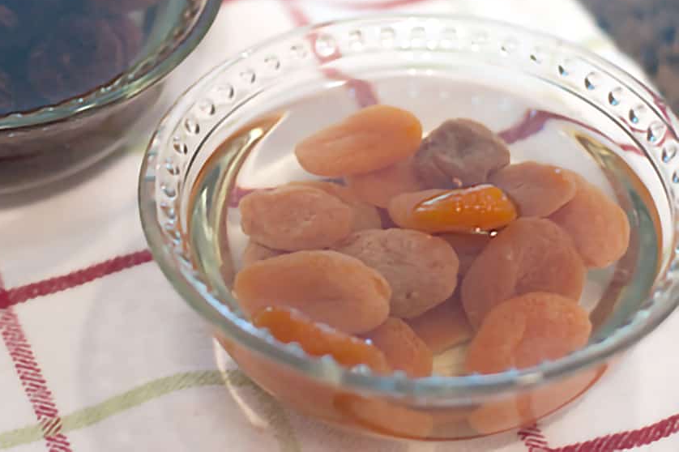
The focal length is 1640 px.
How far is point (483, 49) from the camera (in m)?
0.480
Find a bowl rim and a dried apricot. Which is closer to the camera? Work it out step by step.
Bowl rim: at (17, 116), depth ~ 45.5 cm
Dried apricot: at (318, 290), depth ~ 40.5 cm
Compare the depths: 40.5 < 45.5
Closer to the camera: dried apricot
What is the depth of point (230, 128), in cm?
46.3
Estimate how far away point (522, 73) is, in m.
0.476
